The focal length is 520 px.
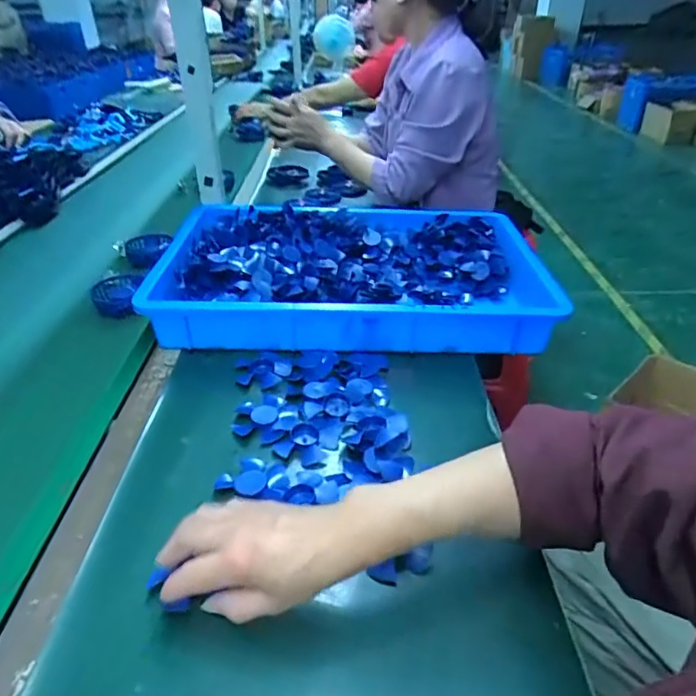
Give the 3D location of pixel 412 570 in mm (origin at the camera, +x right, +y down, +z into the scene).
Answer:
(55, 189, 442)

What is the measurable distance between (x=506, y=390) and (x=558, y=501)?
1.238m

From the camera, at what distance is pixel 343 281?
0.788 m

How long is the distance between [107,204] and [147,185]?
111 mm

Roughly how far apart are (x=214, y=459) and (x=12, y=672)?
228mm

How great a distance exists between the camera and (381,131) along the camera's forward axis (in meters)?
1.386

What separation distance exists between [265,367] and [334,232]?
346 mm

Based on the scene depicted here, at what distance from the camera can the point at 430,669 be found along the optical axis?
38.1cm

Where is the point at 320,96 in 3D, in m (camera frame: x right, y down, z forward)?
(-0.112, -1.040, 2.152)

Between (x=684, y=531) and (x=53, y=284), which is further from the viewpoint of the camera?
(x=53, y=284)

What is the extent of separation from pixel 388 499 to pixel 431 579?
11.3 centimetres

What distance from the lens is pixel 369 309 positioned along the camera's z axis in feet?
2.157

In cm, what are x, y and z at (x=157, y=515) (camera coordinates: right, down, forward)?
(-17.4, 15.3, 47.4)

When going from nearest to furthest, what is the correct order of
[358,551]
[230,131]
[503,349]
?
[358,551]
[503,349]
[230,131]

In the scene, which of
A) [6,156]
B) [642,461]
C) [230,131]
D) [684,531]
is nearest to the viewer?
[684,531]

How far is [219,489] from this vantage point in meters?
0.500

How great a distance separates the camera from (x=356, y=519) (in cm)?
36.9

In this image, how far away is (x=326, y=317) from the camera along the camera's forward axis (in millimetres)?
667

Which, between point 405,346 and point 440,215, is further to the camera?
point 440,215

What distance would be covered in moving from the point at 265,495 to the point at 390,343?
28.6 cm

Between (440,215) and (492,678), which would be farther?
(440,215)

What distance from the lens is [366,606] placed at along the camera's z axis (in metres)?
0.423

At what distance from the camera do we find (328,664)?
0.378 m
